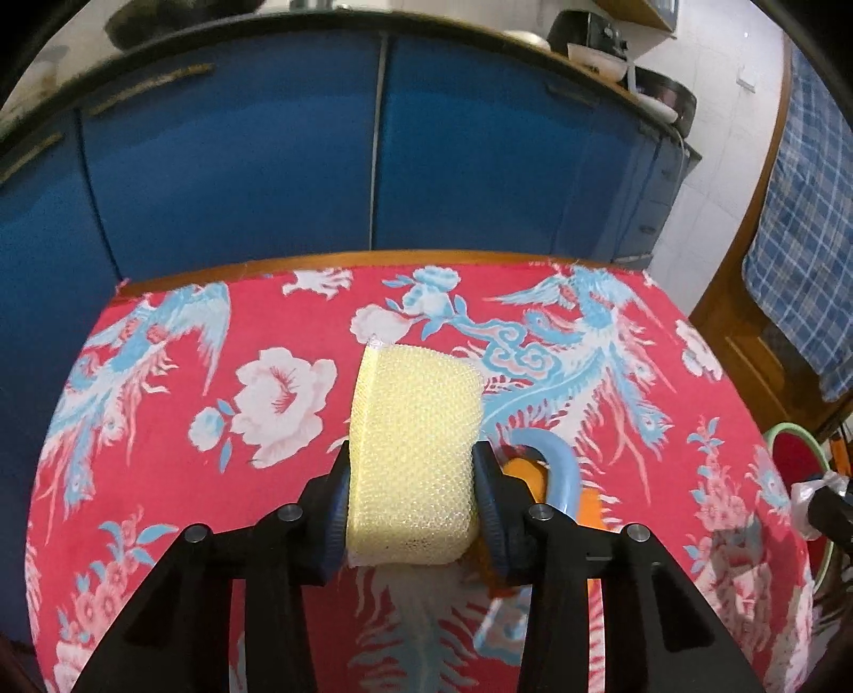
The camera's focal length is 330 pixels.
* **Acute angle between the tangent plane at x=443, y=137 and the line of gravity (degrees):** 0°
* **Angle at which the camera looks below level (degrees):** 46°
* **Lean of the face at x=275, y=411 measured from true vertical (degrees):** 90°
